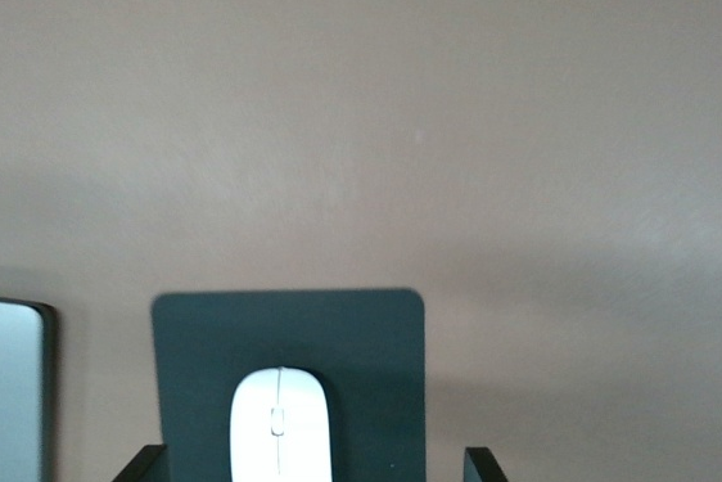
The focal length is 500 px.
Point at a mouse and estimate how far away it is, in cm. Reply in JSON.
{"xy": [280, 420], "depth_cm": 27.6}
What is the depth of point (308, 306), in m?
0.292
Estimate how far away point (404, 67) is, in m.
0.273
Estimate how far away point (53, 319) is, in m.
0.305
